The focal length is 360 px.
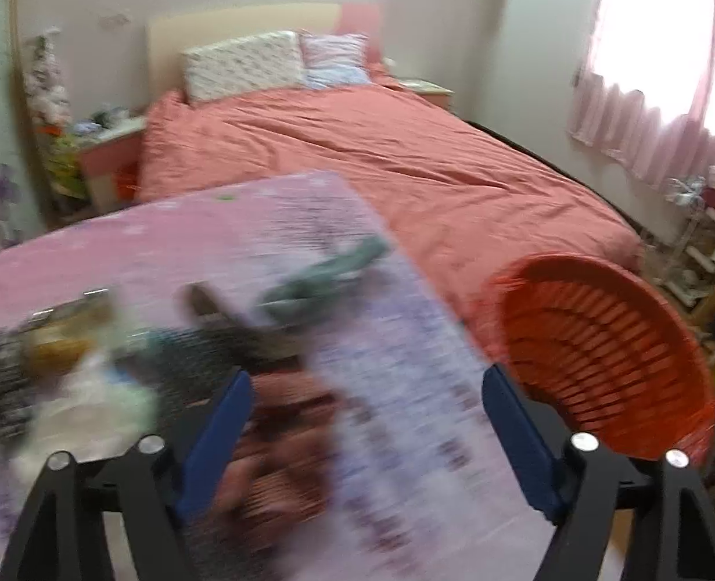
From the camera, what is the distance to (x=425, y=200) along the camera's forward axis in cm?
92.7

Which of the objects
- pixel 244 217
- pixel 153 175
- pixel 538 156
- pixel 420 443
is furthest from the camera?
pixel 538 156

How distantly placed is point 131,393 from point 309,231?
22.3 cm

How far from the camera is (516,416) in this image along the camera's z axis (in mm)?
86

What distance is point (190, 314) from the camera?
0.230 metres

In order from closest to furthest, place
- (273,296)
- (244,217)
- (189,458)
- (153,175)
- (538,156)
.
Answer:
(189,458)
(273,296)
(244,217)
(153,175)
(538,156)

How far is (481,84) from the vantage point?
2.607m

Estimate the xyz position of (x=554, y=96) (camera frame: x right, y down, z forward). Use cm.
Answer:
(144.8, -143.4, 206.0)

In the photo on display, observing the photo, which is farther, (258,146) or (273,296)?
(258,146)

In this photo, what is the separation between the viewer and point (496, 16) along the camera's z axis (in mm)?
2135

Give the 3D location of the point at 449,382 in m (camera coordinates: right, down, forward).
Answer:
(0.062, 0.062, 0.229)

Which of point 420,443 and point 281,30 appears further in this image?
point 281,30

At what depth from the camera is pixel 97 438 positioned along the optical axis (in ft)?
0.502

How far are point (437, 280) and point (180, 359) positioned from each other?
1.786ft

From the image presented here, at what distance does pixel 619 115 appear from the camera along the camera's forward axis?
1.623m

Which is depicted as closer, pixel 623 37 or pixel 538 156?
pixel 623 37

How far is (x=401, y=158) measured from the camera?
1.141 metres

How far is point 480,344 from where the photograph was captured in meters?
0.269

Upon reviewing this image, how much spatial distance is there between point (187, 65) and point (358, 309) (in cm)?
193.2

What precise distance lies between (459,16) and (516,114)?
3.064 ft

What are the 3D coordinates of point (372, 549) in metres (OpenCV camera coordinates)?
(0.007, 0.135, 0.150)

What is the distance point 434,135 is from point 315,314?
1.317m

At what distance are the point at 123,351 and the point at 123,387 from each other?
0.099 feet
